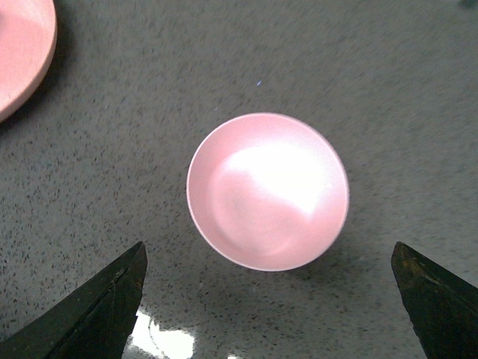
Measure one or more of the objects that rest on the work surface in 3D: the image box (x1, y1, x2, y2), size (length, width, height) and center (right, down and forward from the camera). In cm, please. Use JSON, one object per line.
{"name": "pink bowl", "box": [187, 113, 349, 271], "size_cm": [11.8, 11.7, 4.1], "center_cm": [2.1, 1.2, 24.0]}

